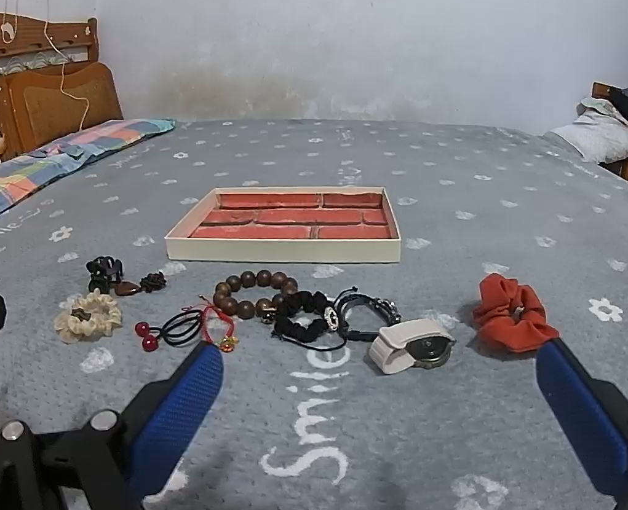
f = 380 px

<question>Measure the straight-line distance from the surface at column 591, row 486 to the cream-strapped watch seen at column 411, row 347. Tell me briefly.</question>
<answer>Around 19.6 cm.</answer>
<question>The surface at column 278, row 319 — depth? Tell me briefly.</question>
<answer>I'd estimate 36.9 cm.</answer>
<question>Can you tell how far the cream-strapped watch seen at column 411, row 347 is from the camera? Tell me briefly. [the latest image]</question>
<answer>The cream-strapped watch seen at column 411, row 347 sits about 31.9 cm away.</answer>
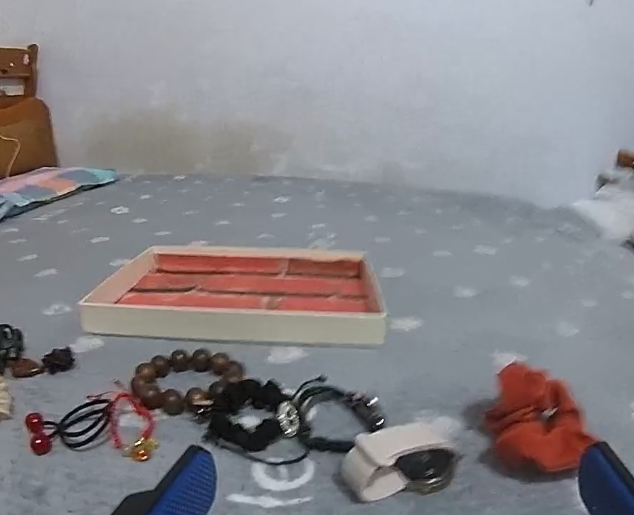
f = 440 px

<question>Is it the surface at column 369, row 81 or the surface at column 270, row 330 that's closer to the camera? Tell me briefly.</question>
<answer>the surface at column 270, row 330</answer>
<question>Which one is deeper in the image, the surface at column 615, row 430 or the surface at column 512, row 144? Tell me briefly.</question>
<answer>The surface at column 512, row 144 is the farther one.</answer>
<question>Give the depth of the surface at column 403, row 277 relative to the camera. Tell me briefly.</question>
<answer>64.9 cm.</answer>
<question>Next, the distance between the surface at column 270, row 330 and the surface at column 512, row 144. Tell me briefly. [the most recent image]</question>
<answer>162.0 cm or so.</answer>
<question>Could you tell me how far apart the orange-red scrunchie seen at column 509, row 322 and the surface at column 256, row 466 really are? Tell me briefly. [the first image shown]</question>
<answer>Just about 24.6 cm.</answer>
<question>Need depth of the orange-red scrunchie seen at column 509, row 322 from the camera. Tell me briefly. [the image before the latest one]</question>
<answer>I'd estimate 30.7 cm.</answer>
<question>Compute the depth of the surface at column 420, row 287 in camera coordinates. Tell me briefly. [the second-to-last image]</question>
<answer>It's 43.2 cm away.</answer>
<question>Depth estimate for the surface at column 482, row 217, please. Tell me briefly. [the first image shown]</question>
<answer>Close to 62.8 cm.</answer>
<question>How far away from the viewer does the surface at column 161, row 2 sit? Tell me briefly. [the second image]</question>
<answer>154.1 cm or so.</answer>
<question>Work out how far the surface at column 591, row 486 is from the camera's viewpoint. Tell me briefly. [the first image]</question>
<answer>It's 17.6 cm away.</answer>
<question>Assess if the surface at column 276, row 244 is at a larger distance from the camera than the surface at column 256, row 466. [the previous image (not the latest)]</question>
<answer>Yes</answer>
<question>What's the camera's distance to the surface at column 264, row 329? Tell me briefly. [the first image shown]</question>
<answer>Around 37.6 cm.</answer>
